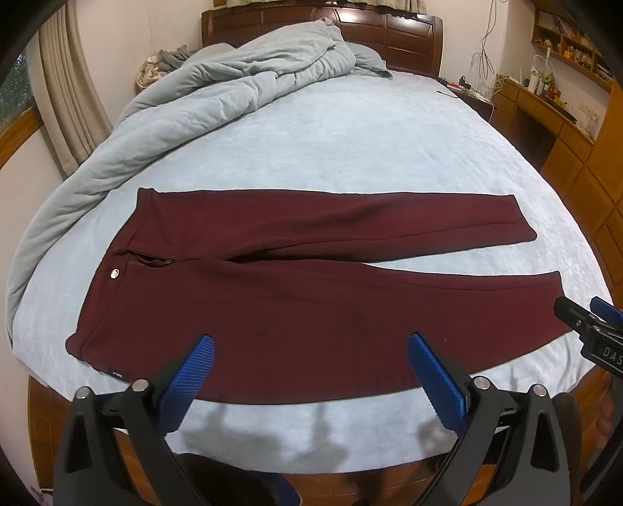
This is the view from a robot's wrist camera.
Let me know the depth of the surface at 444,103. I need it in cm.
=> Roughly 86.5cm.
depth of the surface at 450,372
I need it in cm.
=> 7.4cm.
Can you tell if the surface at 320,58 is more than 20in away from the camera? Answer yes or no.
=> yes
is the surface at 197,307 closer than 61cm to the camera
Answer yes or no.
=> yes
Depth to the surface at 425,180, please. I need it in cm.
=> 46.7cm, roughly.
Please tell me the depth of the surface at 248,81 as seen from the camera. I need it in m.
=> Approximately 0.659m.
